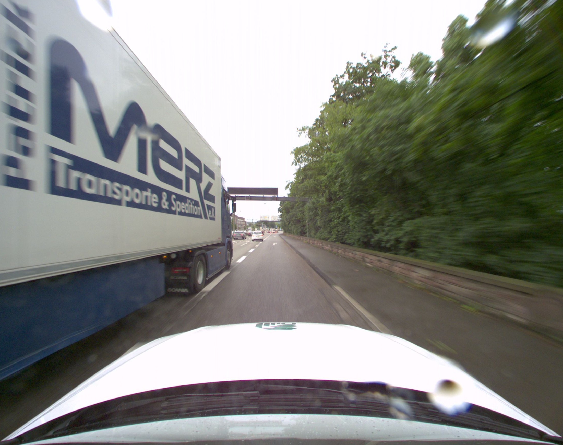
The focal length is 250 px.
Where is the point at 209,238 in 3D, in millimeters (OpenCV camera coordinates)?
(-2079, 453, 7042)

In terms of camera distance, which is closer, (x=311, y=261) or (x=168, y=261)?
(x=168, y=261)

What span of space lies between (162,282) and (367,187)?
10.9m

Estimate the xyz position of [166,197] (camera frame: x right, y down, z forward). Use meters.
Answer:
(-2.07, -0.43, 4.36)

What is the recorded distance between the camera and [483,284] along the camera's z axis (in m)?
4.35

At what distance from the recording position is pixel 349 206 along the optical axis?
526 inches

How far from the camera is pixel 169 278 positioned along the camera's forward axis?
4937 mm

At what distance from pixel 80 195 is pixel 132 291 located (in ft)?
4.79

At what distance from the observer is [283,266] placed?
10.6m

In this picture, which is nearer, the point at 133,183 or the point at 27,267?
the point at 27,267

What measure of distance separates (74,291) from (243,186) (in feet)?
98.1

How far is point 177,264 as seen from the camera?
16.4 ft

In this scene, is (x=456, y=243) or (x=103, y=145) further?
(x=456, y=243)

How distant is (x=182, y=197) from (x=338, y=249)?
10290mm

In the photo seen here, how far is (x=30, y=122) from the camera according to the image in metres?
1.95

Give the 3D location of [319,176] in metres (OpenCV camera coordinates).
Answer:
(2.74, -3.29, 18.43)

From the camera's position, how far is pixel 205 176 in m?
6.63

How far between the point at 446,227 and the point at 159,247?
6291 mm

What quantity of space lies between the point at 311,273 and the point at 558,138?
6.46 metres

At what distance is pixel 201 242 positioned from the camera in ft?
20.8

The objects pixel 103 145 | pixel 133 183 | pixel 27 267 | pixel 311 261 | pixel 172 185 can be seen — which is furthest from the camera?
pixel 311 261

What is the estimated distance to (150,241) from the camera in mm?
3785

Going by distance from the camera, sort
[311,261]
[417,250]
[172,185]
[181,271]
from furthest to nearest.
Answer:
[311,261] → [417,250] → [181,271] → [172,185]
